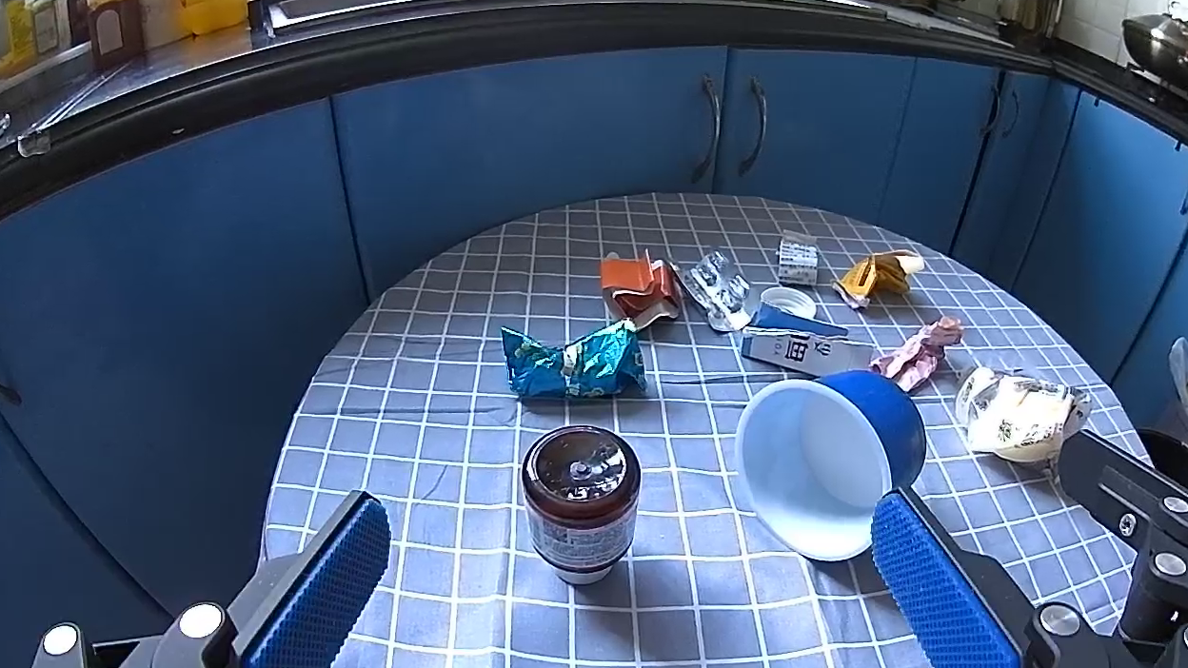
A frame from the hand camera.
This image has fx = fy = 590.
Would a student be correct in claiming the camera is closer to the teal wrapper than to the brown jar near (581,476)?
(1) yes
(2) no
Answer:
2
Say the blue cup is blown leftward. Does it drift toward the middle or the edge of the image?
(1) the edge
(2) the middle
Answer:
2
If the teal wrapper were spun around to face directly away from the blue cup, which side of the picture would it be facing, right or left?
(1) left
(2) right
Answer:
1
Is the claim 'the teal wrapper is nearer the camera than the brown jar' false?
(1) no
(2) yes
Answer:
2
